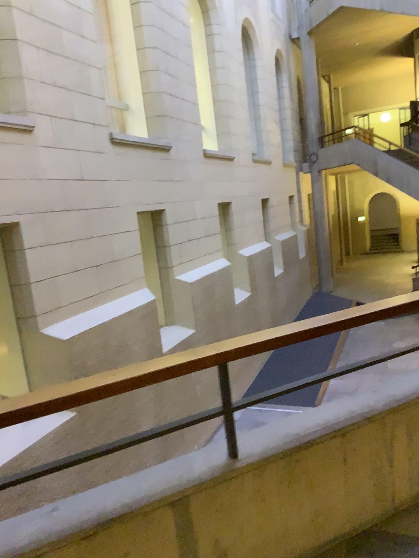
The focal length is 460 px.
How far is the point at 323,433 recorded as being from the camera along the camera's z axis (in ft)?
6.20

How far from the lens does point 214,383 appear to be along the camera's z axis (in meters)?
1.72

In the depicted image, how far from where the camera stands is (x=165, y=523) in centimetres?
160

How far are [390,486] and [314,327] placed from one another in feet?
2.78

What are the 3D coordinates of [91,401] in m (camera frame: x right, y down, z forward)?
(-0.38, 0.41, 1.50)

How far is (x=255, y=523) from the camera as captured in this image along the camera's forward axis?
5.76 feet

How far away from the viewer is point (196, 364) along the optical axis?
163 cm

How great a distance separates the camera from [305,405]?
203 cm

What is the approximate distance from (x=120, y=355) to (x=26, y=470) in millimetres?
460

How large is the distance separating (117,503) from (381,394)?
4.12 feet

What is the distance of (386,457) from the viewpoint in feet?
6.68

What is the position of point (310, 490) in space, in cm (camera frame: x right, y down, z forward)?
(41, 87, 186)

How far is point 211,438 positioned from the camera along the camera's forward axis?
183 centimetres

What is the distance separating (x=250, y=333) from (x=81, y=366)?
655 mm

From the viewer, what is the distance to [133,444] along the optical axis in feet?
5.33

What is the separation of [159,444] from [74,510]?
1.17 ft

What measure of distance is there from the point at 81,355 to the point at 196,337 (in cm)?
46

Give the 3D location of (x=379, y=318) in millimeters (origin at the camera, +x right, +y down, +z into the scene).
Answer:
(731, 194, 1981)
